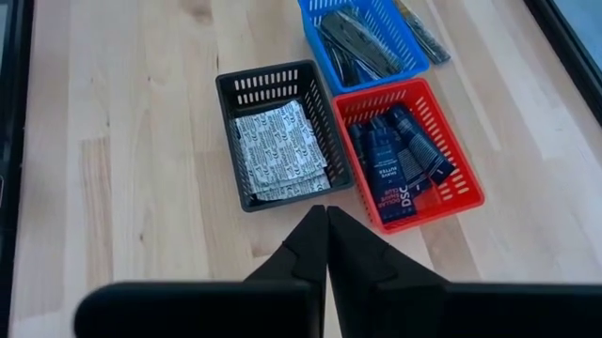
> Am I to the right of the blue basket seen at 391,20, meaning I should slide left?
no
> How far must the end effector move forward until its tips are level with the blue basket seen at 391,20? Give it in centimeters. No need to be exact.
33 centimeters
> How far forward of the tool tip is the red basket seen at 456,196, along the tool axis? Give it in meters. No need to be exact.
0.20 meters
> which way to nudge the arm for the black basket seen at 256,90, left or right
left
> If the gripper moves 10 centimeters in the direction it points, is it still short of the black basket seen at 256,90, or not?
yes
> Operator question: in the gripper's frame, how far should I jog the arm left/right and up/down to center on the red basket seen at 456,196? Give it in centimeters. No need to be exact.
16 centimeters to the right / 9 centimeters down
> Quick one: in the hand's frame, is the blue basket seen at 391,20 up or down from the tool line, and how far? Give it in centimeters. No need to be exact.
10 centimeters up
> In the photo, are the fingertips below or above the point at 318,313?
above
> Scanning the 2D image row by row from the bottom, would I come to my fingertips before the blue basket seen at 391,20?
yes
